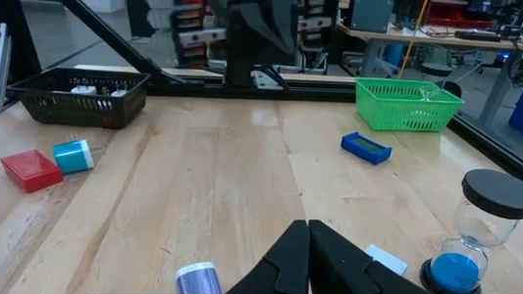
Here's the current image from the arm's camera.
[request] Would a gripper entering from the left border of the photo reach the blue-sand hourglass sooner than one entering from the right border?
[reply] No
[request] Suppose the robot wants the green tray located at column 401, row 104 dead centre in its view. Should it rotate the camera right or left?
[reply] Right
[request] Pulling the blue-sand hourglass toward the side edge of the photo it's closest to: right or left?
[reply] Right
